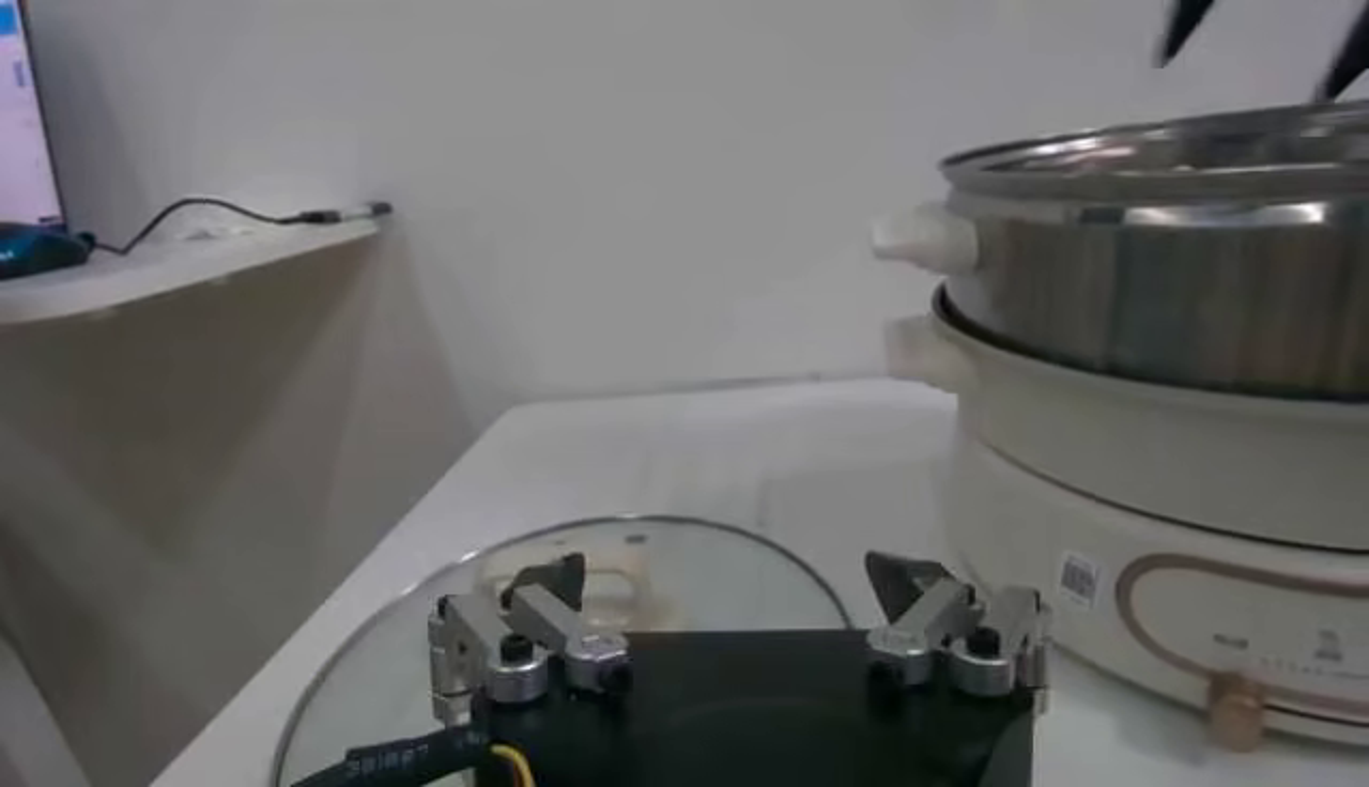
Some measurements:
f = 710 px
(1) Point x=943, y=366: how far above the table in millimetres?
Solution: 129 mm
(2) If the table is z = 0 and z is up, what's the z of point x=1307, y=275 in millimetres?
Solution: 190 mm
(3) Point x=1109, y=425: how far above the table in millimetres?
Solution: 126 mm
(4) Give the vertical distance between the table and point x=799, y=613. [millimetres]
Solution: 0 mm
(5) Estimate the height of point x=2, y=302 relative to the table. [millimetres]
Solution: 207 mm
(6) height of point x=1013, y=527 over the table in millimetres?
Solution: 59 mm
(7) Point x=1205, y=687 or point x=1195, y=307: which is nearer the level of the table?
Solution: point x=1205, y=687
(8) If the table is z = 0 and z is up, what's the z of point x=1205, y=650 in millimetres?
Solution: 42 mm
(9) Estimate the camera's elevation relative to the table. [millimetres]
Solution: 254 mm
